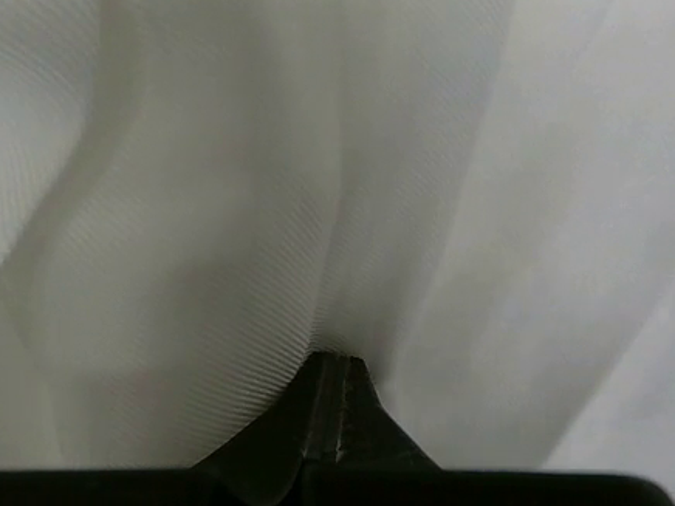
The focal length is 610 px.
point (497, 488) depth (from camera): 3 cm.
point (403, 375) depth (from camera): 15 cm.
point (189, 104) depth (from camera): 12 cm.
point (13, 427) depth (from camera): 14 cm.
